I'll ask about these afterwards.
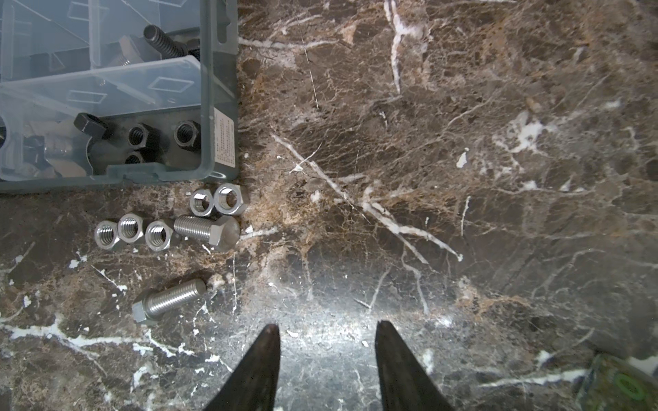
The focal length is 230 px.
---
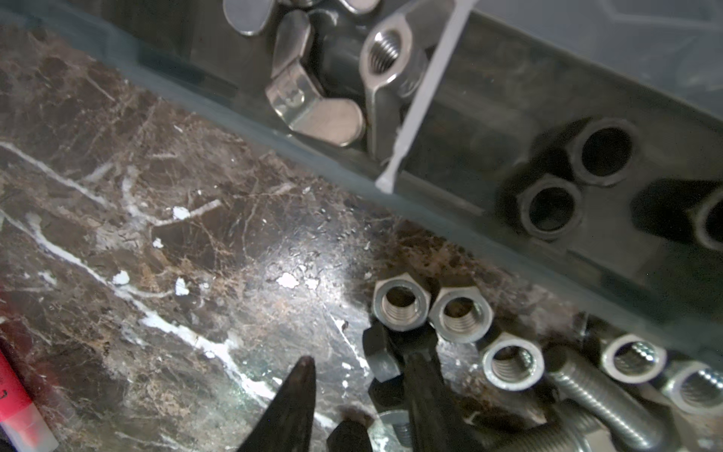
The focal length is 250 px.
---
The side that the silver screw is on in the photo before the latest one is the left.
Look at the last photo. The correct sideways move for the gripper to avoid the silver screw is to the left.
